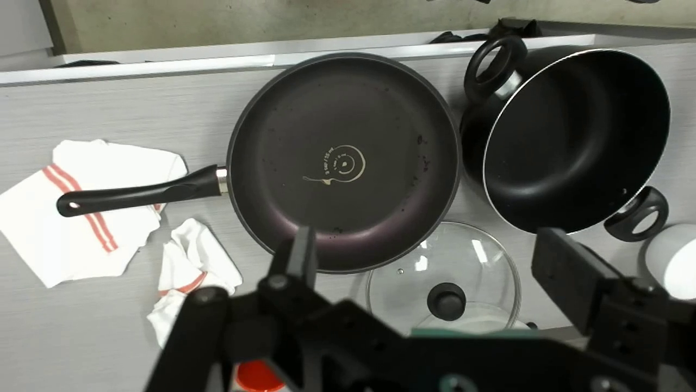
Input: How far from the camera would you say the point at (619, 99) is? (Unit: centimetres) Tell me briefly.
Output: About 54.1 centimeters from the camera.
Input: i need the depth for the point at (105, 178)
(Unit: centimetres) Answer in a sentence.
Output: It's about 54.2 centimeters away.
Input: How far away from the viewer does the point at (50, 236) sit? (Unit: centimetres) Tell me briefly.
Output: 56.4 centimeters.
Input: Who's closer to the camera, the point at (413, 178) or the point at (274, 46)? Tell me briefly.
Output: Going with the point at (413, 178).
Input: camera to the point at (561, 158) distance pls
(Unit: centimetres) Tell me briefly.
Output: Looks like 61.7 centimeters.
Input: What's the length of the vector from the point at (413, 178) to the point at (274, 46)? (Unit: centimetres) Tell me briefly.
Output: Just about 87.9 centimeters.
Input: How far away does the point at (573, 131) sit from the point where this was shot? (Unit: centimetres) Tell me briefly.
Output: About 60.1 centimeters from the camera.
